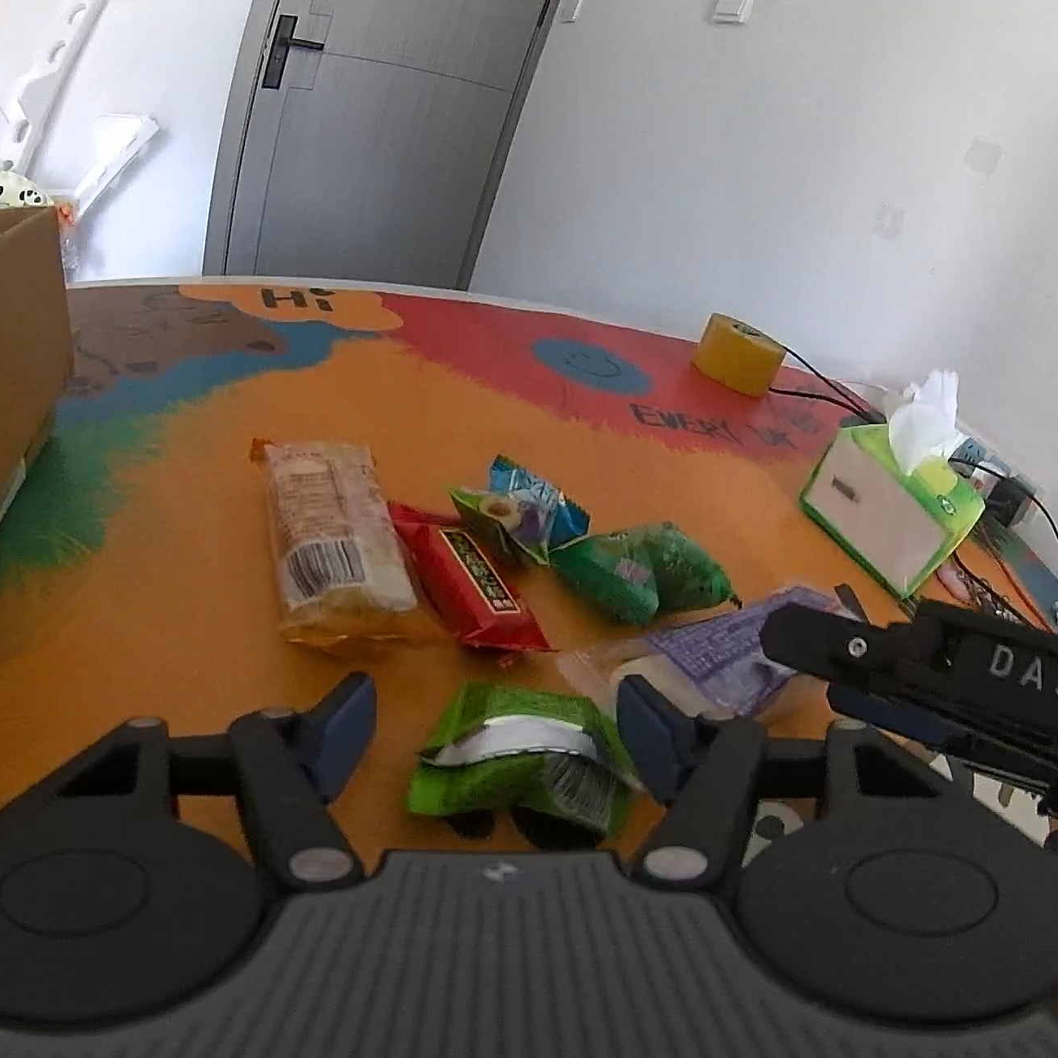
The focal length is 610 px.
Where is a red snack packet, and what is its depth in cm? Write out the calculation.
Pixel: (461, 582)
Opposite edges: (433, 604), (490, 560)
Apparent size = sqrt((490 - 433)^2 + (604 - 560)^2) = 72 px
Physical size ≈ 2.4 cm
Depth = focal length * physical size / apparent size = 610 * 2.4 / 72 = 20.3 cm
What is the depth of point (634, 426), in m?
0.365
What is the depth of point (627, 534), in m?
0.220
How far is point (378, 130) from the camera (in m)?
1.445
